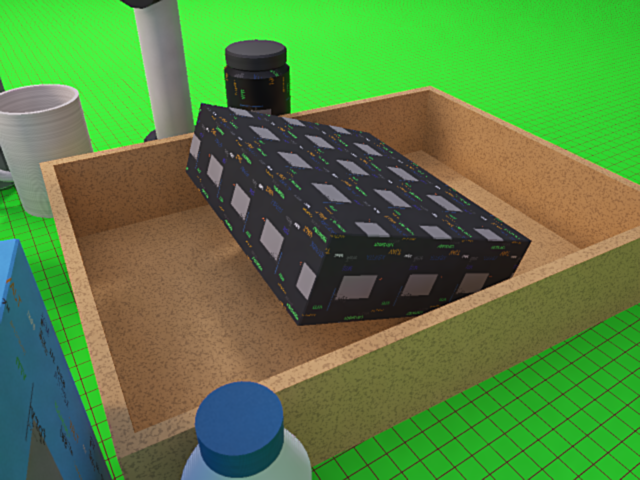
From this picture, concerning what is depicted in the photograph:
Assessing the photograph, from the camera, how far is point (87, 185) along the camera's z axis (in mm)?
451

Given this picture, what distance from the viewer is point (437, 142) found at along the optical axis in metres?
0.593

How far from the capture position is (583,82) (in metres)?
0.832

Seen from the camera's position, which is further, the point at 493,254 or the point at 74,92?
the point at 74,92

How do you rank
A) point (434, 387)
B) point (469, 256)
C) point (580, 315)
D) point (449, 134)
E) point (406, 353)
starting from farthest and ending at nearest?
1. point (449, 134)
2. point (580, 315)
3. point (469, 256)
4. point (434, 387)
5. point (406, 353)

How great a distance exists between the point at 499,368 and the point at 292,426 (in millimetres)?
155

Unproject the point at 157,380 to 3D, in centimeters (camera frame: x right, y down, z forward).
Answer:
(-10.4, 9.0, 34.1)

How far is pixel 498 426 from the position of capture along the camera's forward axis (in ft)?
1.045

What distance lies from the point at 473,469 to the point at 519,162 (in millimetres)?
301

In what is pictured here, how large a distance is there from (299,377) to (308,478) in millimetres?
58

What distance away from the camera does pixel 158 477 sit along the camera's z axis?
0.236m

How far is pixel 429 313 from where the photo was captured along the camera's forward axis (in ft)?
0.950

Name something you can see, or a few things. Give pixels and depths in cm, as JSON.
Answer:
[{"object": "box", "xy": [344, 219], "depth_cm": 29.7}]

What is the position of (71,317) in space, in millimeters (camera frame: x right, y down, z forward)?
(-183, 57, 392)

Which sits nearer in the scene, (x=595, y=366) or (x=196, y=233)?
(x=595, y=366)

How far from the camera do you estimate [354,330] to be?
379 mm

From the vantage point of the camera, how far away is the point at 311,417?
270mm

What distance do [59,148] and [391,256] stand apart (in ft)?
1.086
